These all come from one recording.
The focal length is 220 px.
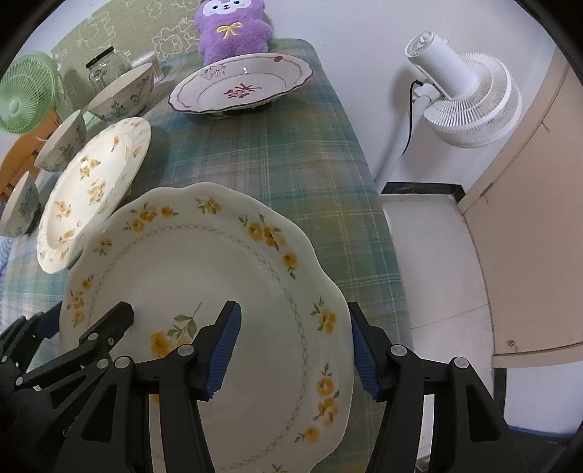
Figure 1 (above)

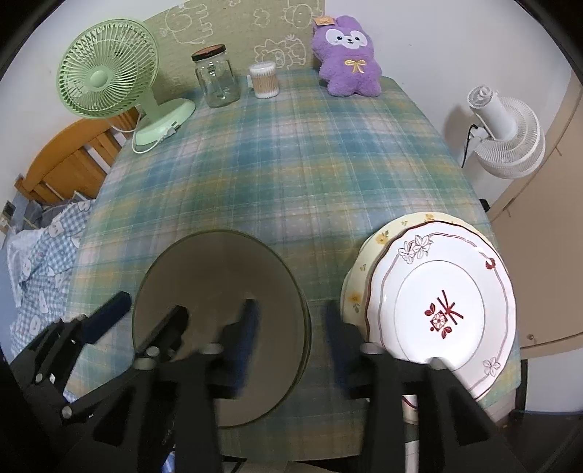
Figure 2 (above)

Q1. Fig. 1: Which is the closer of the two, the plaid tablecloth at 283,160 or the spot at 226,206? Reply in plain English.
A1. The spot at 226,206 is the nearer one.

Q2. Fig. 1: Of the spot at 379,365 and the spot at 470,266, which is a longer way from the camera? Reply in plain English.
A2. The spot at 470,266 sits farther back.

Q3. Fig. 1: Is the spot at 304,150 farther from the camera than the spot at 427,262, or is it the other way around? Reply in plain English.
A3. The spot at 427,262.

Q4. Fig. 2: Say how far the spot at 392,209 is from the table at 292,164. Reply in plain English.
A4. I get 14.9 cm.

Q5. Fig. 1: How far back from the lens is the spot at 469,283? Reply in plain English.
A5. 81.0 cm from the camera.

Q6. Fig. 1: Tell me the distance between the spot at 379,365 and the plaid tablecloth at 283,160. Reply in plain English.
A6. Best guess: 16.6 cm.

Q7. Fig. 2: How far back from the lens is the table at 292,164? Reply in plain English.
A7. The camera is 29.9 cm from the table at 292,164.

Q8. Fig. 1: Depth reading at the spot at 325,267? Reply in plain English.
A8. Roughly 14.3 cm.

